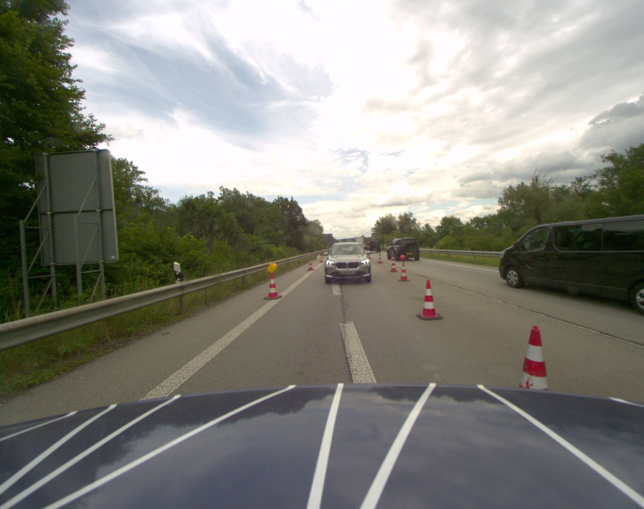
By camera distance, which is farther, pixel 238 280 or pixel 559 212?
pixel 559 212

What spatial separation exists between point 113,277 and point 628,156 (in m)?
78.6

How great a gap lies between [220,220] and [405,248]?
45.4 feet

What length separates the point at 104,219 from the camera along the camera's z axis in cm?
606

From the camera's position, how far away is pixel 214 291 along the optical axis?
8.83 metres

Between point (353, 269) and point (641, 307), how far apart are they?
740cm

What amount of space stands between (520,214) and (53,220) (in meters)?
48.1

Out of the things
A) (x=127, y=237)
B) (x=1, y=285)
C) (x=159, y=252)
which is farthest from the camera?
(x=159, y=252)

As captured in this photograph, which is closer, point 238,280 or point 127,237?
point 127,237

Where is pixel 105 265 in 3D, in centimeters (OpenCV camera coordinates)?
(-452, 23, 612)

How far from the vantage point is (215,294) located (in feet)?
29.0

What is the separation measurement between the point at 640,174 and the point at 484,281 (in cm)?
5402

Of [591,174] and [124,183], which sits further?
[591,174]

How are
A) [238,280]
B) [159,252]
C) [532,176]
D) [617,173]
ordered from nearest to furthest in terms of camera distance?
[238,280] < [159,252] < [532,176] < [617,173]

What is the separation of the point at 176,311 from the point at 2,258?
4183mm

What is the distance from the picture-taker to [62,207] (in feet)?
20.3

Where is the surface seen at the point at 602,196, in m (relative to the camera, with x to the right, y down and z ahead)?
(48.13, -9.85, 42.74)

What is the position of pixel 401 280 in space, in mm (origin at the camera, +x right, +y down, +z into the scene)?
(3138, 1004, 10441)

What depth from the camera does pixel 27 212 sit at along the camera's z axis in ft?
21.2

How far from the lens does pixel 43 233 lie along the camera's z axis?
6202mm

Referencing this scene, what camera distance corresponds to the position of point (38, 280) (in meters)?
7.15

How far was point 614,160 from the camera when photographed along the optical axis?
49177 mm

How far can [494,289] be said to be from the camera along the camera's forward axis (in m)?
8.61
